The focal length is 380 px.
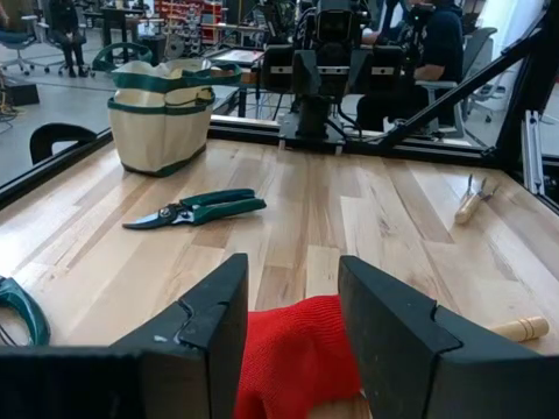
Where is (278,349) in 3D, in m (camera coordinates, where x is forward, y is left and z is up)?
(0.213, 0.001, -0.080)

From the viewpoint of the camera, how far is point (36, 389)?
0.111 ft

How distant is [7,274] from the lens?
329mm

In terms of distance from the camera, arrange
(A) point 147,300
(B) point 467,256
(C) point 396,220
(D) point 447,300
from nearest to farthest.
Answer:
(A) point 147,300 → (D) point 447,300 → (B) point 467,256 → (C) point 396,220

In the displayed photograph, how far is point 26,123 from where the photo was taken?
136.90 inches

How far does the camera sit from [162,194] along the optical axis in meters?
0.505

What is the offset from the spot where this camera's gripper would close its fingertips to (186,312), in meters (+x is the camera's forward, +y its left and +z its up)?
(-0.040, 0.022, 0.001)

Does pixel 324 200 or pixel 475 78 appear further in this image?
pixel 475 78

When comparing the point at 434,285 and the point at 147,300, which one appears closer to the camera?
the point at 147,300

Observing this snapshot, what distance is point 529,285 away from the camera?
0.400 metres

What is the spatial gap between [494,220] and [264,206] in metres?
0.320

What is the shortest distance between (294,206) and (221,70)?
224mm

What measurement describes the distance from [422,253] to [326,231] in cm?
11.1

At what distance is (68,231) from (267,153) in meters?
0.386

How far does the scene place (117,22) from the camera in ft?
18.533

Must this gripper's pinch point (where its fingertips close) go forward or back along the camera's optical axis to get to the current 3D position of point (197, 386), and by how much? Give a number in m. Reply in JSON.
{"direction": "back", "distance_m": 0.056}

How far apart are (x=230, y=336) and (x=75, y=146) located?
0.617 metres

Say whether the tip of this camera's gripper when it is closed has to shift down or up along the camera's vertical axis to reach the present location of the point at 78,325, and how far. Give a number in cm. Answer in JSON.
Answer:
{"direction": "down", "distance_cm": 7.1}

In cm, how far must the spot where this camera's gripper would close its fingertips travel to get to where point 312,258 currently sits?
29.7

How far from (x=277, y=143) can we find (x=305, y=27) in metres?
0.241

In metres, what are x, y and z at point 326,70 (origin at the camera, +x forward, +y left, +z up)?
(0.529, -0.065, 0.194)

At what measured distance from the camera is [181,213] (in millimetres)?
444

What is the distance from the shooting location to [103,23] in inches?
217.03

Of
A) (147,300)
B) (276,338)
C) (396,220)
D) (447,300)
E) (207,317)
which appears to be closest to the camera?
(207,317)

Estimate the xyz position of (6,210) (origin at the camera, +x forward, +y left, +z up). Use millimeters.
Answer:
(429, 326, -1)

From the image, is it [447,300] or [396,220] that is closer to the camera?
[447,300]

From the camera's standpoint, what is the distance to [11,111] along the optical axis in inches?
149.04
